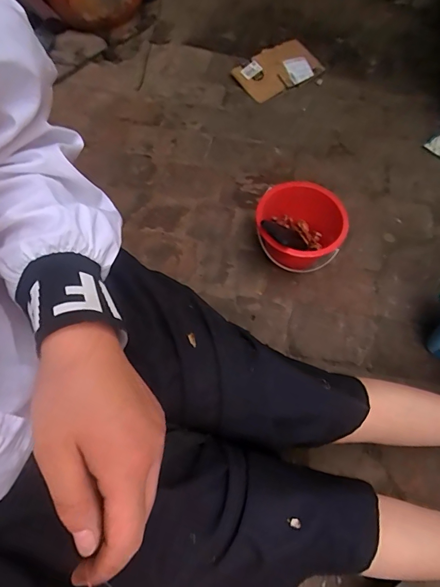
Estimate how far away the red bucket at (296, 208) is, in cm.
82.2
